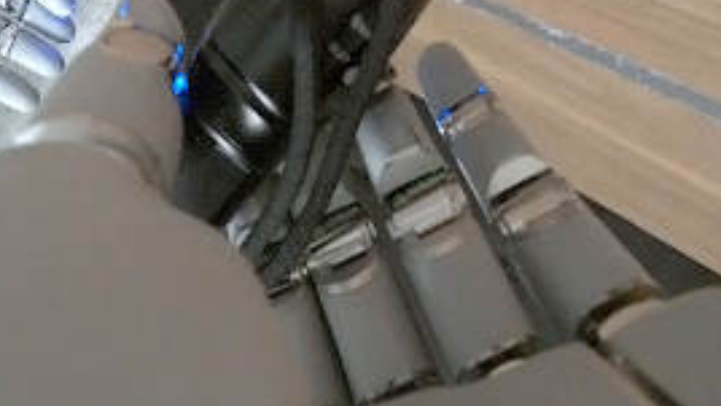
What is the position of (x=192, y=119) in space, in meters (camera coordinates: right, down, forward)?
(-0.033, -0.015, 0.114)

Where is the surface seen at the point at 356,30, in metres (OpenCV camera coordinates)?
(-0.001, -0.030, 0.117)

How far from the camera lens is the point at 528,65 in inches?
14.06

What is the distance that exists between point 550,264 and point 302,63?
54 millimetres

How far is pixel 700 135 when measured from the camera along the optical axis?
0.298 metres

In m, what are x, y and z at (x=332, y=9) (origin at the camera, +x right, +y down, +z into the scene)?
(-0.006, -0.033, 0.114)

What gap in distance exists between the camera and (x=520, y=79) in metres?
0.387

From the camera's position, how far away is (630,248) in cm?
51.3

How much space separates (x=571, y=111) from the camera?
381mm

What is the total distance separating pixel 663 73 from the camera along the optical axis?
271mm

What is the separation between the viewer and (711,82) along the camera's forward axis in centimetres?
25.3

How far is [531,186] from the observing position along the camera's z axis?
119 mm

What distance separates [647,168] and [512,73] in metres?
0.096

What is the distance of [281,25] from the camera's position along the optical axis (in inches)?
4.42

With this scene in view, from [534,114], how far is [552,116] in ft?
0.067

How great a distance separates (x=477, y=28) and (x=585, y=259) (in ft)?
0.915
